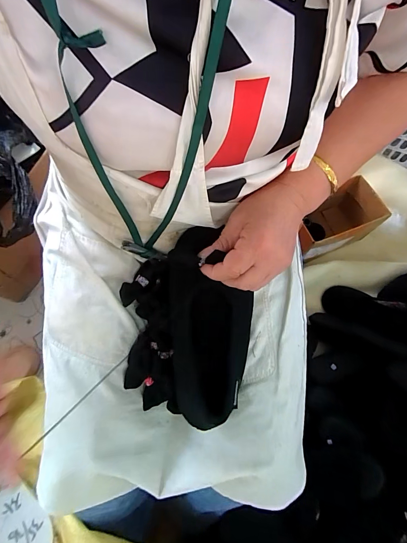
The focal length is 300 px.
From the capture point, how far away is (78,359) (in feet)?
1.206

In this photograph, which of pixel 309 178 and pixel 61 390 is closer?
pixel 309 178

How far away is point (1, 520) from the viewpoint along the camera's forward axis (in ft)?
1.703

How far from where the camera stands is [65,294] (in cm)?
38.5

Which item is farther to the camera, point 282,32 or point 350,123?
point 350,123

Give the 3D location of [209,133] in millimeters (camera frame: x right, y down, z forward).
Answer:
(4, -103, 216)

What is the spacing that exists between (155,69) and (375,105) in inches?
8.45

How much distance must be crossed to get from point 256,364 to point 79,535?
1.106ft

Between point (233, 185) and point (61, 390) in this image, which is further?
point (61, 390)

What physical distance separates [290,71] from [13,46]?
16.6 centimetres

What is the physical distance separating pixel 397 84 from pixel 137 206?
0.906ft

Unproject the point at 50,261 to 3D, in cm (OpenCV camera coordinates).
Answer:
(-20.5, -1.5, 41.2)

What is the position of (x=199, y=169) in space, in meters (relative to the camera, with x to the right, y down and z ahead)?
(-0.003, -0.086, 0.245)

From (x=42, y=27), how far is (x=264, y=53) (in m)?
0.129

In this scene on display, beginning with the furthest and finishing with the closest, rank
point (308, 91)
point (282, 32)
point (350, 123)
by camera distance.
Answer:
point (350, 123), point (308, 91), point (282, 32)

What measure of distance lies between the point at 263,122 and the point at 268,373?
28.9 cm

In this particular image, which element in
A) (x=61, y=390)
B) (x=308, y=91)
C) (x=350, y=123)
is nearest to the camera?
(x=308, y=91)

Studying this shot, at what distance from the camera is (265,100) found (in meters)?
0.193

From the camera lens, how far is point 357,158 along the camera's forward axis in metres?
0.298

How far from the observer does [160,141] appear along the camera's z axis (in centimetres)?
22.6

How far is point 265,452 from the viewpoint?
358mm

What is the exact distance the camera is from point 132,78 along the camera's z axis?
188mm

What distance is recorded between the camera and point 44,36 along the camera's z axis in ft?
0.548
